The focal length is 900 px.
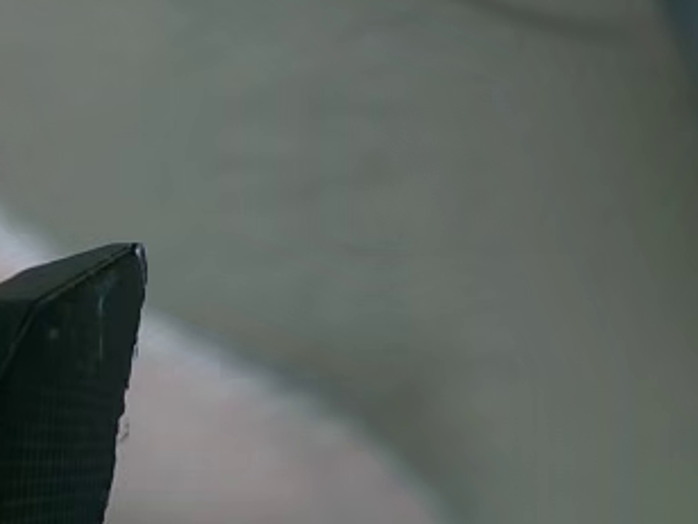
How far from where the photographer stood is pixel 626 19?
267 millimetres

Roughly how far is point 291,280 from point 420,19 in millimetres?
101

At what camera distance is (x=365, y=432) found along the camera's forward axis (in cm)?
17.5

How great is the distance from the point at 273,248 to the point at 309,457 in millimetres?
50

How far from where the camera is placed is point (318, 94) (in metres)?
0.23

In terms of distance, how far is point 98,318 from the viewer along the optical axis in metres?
0.09

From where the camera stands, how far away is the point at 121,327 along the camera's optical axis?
96 millimetres

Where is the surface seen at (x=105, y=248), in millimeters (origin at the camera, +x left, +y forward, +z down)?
(28, 104, -2)

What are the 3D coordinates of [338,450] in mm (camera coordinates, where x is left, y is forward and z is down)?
(2, 172, 36)

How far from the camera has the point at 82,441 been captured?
84 millimetres

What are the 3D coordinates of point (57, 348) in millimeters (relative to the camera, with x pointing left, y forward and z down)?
(25, 78, 7)

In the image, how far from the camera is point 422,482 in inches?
6.70

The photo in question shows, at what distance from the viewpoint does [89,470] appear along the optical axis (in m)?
0.09

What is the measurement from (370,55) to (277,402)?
0.357 feet

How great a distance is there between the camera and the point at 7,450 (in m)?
0.07
